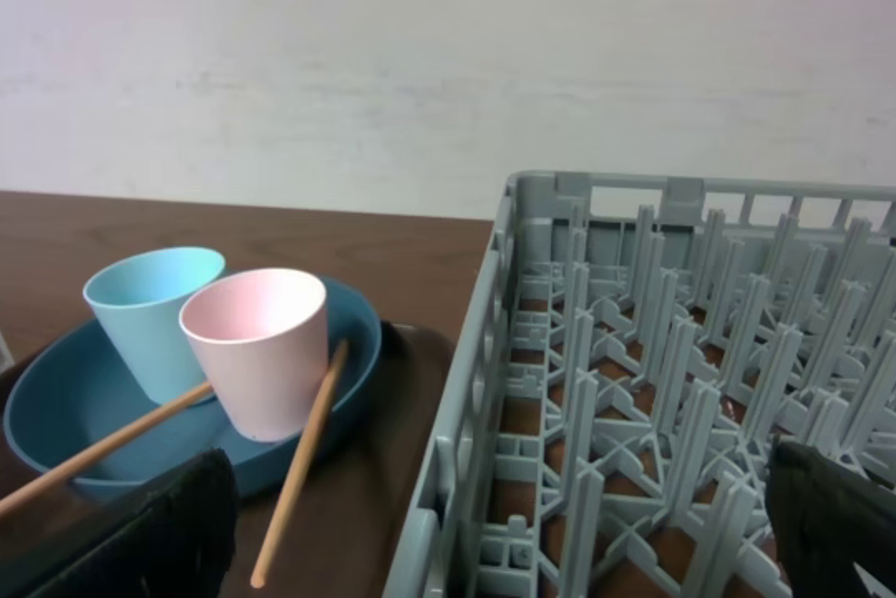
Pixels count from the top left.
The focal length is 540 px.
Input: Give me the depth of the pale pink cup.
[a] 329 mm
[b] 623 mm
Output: a
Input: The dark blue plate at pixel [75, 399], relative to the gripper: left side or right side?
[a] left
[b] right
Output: a
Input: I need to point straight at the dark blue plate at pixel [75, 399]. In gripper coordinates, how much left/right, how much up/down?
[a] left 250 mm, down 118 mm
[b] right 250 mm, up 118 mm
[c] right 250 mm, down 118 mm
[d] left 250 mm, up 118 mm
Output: a
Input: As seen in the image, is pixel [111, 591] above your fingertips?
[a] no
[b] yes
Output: a
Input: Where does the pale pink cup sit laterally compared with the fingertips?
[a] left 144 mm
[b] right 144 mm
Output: a
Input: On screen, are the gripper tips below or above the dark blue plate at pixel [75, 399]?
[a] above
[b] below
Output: b
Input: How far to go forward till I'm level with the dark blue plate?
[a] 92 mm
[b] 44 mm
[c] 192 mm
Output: c
